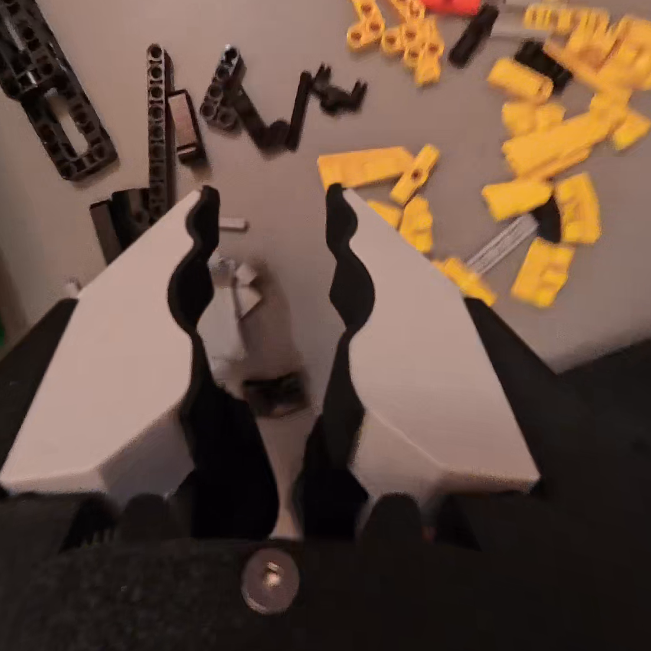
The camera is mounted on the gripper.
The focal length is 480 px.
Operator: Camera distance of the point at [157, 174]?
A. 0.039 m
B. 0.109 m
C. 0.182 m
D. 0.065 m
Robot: C
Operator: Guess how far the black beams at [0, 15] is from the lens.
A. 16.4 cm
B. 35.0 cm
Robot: A
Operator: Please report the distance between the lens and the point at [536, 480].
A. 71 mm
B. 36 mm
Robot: A
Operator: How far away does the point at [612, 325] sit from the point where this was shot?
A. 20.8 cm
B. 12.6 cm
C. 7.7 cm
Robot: A
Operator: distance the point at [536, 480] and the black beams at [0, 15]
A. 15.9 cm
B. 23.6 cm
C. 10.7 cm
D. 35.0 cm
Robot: B
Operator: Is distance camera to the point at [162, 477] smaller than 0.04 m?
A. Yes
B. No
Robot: B
